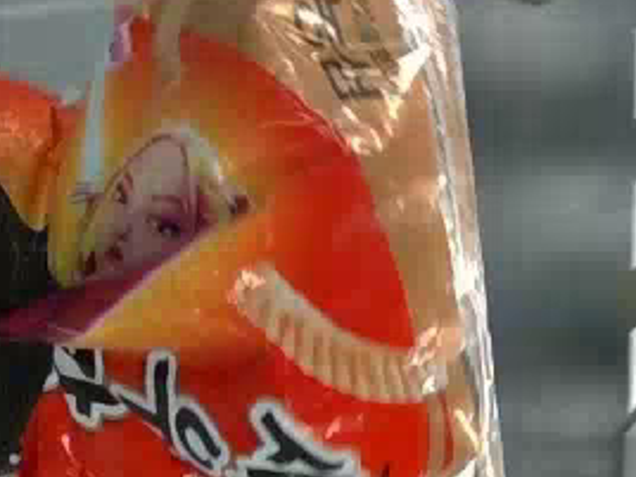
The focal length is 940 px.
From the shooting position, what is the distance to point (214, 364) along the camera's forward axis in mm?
164

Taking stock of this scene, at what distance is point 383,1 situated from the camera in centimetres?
17.4

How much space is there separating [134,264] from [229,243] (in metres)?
0.021

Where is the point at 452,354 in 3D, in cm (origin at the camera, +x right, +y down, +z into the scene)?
(2.4, 2.1, 16.6)

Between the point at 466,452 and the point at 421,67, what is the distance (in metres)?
0.072

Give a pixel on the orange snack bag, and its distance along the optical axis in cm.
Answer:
[269, 233], 16.1 cm

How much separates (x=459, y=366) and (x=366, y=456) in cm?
2.3

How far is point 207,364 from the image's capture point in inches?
6.49

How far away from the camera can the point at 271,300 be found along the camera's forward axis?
0.161m

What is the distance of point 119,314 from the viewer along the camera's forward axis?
6.28 inches

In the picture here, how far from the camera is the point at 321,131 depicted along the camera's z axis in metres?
0.164

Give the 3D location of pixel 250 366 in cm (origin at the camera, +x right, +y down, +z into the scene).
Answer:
(-1.2, 2.3, 16.3)

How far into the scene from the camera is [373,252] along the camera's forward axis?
16.3 cm

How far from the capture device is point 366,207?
0.163m

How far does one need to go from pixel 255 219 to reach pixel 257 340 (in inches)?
0.82
